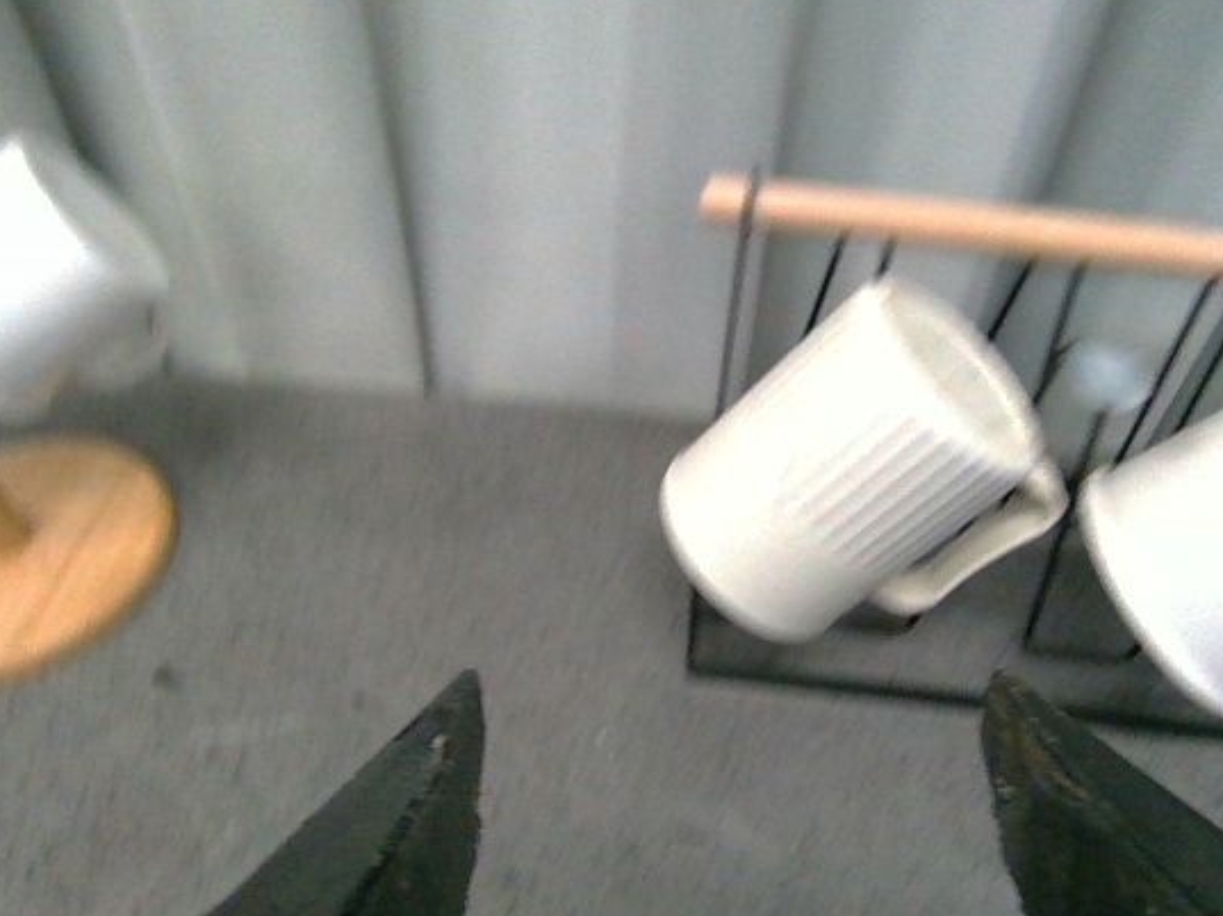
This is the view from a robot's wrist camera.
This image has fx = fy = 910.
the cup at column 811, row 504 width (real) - 119 millimetres.
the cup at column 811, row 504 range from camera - 268 millimetres.
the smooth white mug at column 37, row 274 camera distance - 283 millimetres.
